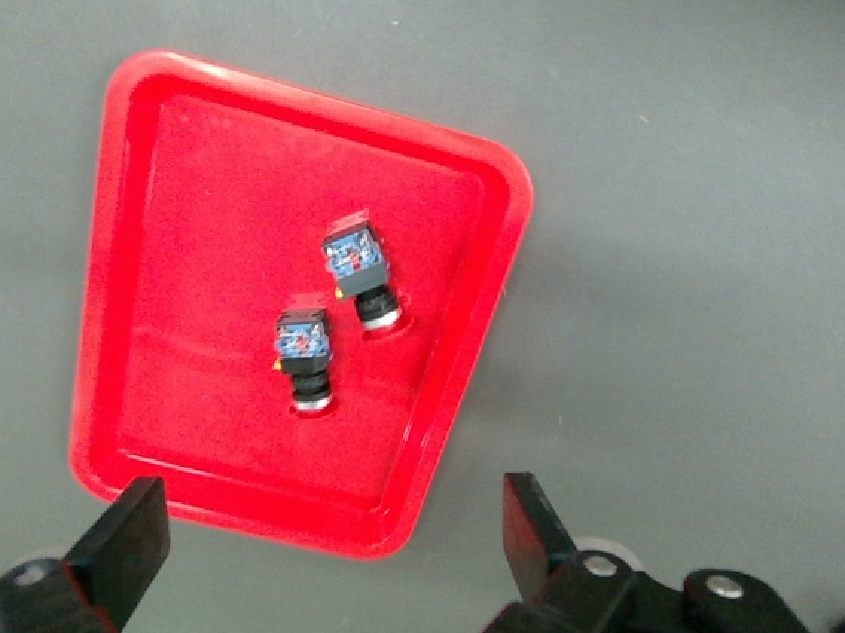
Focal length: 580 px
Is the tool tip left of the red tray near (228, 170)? No.
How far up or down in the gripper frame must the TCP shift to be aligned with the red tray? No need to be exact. Up by 5 inches.
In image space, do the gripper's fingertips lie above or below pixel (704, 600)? Above.
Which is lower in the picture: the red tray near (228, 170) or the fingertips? The fingertips.
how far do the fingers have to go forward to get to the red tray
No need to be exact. Approx. 9 inches.
